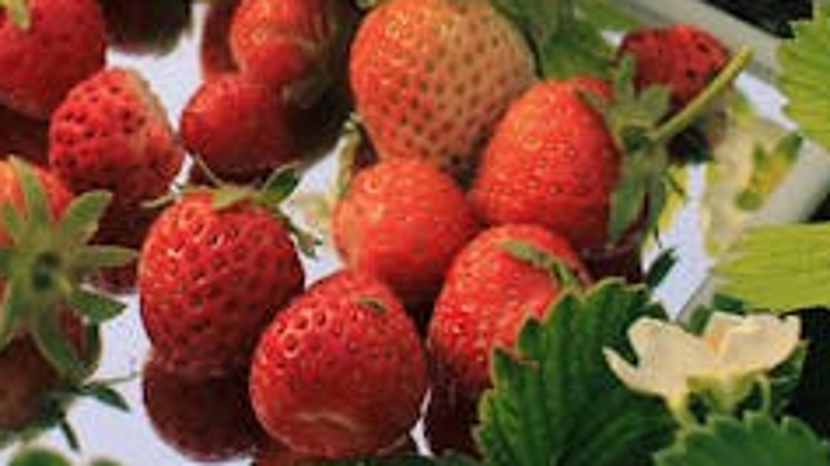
Distance of the white strawberry flower located at (x=705, y=359) from camera < 30 centimetres?
Nope

Distance of the point at (x=33, y=376) from camera < 200 centimetres?
Yep

Distance of the strawberry located at (x=8, y=257) from camera < 160 centimetres?
Yep

Distance of the pile of strawberries from camera < 100 centimetres?
Yep

Distance of the point at (x=621, y=19) from camera < 50 centimetres?
Nope

Distance of the point at (x=194, y=22) from camera < 200 centimetres?
Yep

How far is the point at (x=744, y=127) from where the picture was taken?
82.2 centimetres

